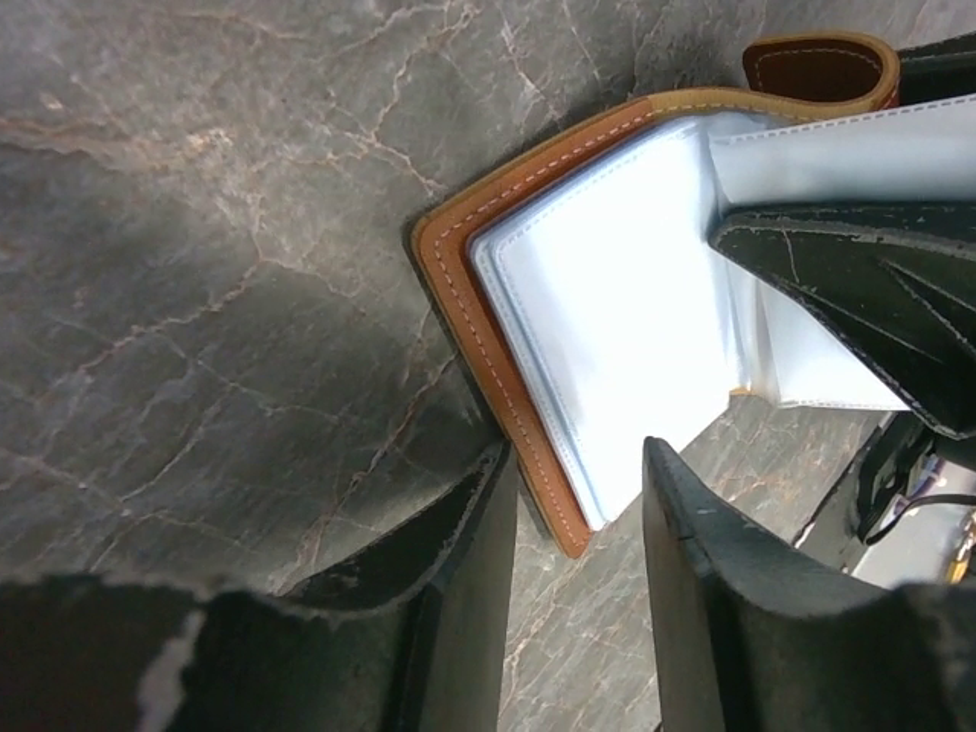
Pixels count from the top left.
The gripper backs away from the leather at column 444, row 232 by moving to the right.
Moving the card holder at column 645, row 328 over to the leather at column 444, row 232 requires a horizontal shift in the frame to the left.
